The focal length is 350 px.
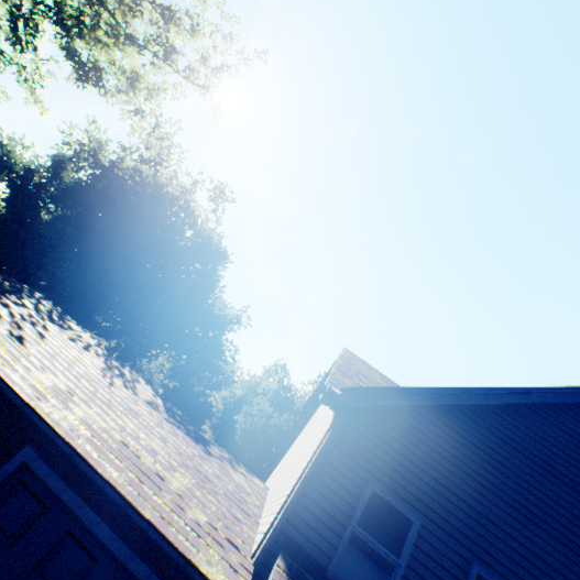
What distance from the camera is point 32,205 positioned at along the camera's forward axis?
1087 inches

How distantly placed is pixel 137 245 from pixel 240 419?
67.6ft

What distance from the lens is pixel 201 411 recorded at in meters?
66.1

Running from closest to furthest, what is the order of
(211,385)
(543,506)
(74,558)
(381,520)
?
(74,558) < (543,506) < (381,520) < (211,385)

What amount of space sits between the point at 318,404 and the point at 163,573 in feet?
31.6

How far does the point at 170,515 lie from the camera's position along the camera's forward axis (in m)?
4.85

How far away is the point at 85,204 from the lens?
1136 inches

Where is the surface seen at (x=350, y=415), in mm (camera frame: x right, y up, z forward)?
(1189, -2487, 7067)

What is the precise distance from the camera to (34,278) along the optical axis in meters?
30.8

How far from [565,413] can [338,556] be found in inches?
239

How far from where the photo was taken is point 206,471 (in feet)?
25.3

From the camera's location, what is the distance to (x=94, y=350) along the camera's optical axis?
10444mm

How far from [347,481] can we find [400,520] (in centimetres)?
974

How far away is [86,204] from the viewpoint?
1130 inches

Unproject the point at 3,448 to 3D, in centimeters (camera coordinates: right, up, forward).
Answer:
(-463, -255, 559)

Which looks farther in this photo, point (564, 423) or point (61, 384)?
point (564, 423)

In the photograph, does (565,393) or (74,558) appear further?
(565,393)

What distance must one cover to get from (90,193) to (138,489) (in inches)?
1144

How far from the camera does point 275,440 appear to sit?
3534 cm

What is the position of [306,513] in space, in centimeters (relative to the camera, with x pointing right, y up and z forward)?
(26, -374, 596)

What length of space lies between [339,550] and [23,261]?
105ft

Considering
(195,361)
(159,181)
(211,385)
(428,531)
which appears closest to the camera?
(428,531)

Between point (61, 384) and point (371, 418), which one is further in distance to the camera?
point (371, 418)
